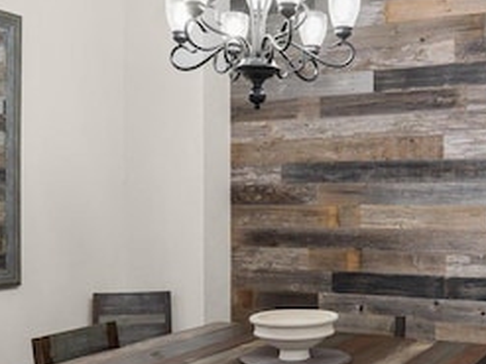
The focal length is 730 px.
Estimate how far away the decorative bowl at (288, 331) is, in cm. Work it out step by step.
Edge pixels: (249, 320), (338, 320)
Physical span ≈ 27.6 cm
Span in pixels = 338 − 249 = 89 px
Depth = focal length × physical span ÷ span in pixels = 730 × 27.6 ÷ 89 = 226.4 cm
